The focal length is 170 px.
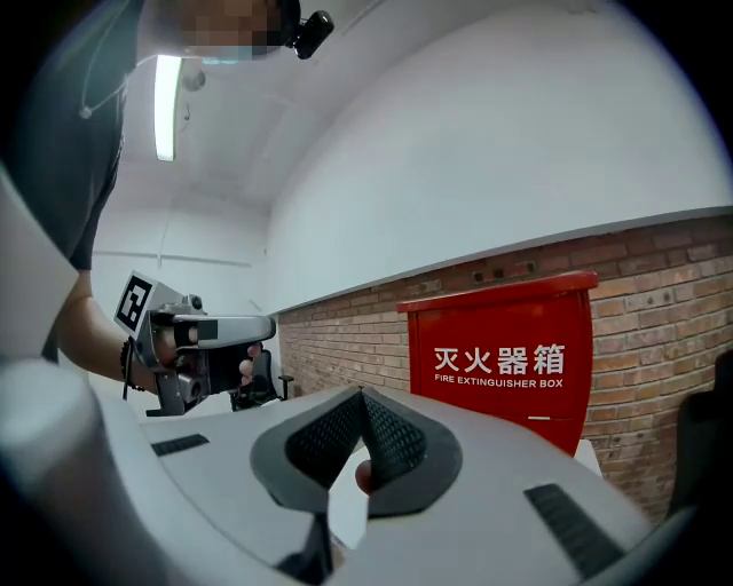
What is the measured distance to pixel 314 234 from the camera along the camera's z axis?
1.26 metres

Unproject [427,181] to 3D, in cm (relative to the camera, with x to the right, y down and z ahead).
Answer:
(26.8, -49.9, 60.1)

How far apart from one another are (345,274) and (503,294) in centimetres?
81.0

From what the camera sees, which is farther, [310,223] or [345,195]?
[310,223]

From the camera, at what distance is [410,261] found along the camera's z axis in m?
0.66

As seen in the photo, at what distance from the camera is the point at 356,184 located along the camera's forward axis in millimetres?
920

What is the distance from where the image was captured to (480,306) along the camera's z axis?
26.0cm

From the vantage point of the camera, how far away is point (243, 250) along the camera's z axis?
7.028 ft

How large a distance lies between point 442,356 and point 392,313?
0.59 m

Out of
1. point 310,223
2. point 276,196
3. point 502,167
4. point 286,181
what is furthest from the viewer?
point 276,196

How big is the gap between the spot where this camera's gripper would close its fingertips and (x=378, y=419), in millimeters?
29

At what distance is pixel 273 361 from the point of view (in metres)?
2.12

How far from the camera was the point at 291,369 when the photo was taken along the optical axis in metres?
1.86

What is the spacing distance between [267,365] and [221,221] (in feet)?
6.99

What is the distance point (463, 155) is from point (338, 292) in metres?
0.92

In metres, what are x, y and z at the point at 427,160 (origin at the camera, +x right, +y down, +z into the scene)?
(0.280, -0.610, 0.595)

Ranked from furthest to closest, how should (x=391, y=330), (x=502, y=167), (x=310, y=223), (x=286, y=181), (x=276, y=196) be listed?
1. (x=276, y=196)
2. (x=286, y=181)
3. (x=310, y=223)
4. (x=391, y=330)
5. (x=502, y=167)

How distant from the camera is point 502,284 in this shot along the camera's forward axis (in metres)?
0.54

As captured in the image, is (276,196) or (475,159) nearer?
(475,159)

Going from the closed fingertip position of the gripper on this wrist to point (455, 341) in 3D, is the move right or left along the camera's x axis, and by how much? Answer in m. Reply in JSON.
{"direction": "right", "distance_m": 0.178}

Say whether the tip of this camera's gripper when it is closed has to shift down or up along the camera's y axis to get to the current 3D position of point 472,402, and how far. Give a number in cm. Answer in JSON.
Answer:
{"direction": "down", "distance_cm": 12.8}

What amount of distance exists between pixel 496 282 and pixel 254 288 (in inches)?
101.99

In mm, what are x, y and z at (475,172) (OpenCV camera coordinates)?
(402, -463, 463)

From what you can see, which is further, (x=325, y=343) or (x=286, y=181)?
(x=286, y=181)

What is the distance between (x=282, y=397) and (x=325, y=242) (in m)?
1.67

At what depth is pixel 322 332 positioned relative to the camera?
1.38m

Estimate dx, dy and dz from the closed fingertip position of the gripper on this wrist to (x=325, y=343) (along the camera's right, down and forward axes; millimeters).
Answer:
(-285, 277, 1237)
